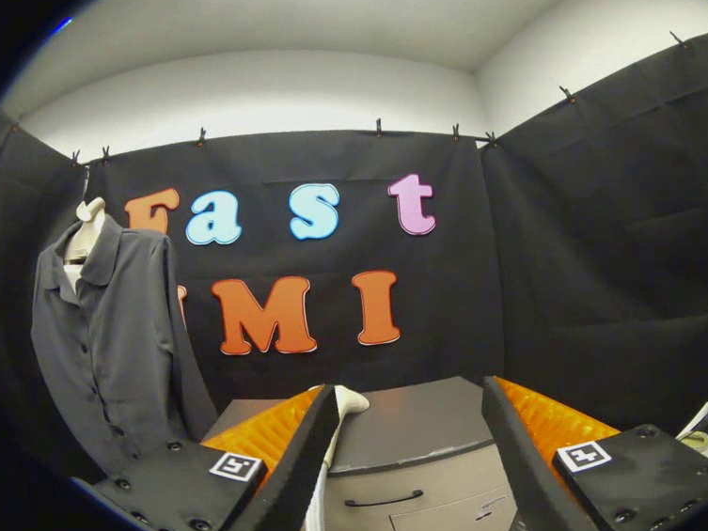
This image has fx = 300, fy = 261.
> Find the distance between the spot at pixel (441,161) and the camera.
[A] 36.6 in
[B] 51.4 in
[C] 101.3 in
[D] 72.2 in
B
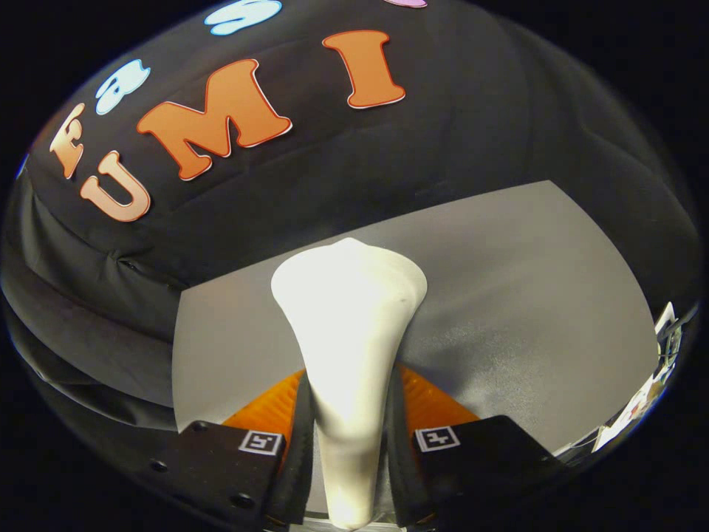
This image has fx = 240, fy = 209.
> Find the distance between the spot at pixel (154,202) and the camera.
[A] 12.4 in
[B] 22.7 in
B
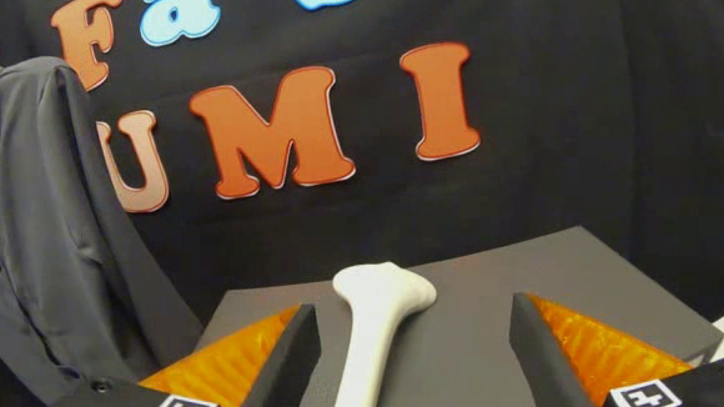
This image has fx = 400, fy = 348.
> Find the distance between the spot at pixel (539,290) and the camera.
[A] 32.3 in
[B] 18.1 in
B
